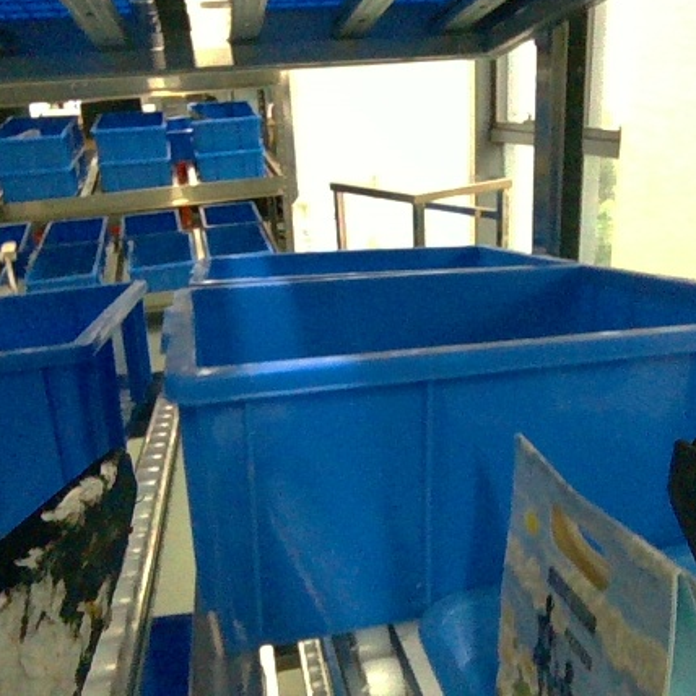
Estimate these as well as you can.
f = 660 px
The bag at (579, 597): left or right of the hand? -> Right
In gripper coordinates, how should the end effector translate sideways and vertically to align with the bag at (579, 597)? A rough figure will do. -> Right by 8 centimetres and down by 16 centimetres
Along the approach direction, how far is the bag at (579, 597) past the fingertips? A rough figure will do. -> Roughly 9 centimetres
